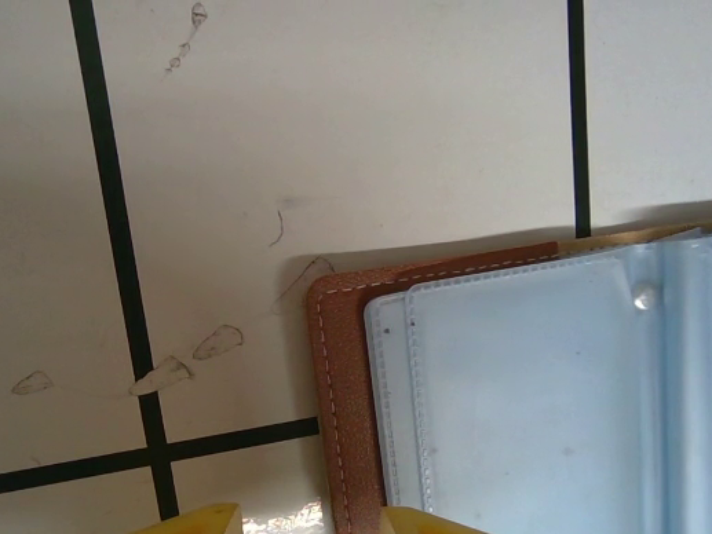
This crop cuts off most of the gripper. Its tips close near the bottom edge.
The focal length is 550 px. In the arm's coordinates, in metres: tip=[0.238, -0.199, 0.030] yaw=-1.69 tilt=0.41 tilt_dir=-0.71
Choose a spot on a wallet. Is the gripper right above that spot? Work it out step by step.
Wallet: pixel (546, 406)
Where the gripper would land: (284, 479)
Offset right in the picture ≈ 0.055 m
Offset up in the picture ≈ 0.016 m
Picture right, in the arm's axes = (cos(yaw), sin(yaw)) = (cos(-1.69), sin(-1.69)) = (-0.119, -0.993)
Picture up, in the arm's axes = (-sin(yaw), cos(yaw)) = (0.993, -0.119)
Move = offset right × picture right + offset up × picture up = 0.055 × (-0.119, -0.993) + 0.016 × (0.993, -0.119) = (0.009, -0.057) m
Target = tip + move = (0.238, -0.199) + (0.009, -0.057) = (0.247, -0.256) m
Distance to move = √(0.009² + (-0.057)²) = 0.058 m
Lined up (within 0.02 m)? 0.058 ≥ 0.02, so no
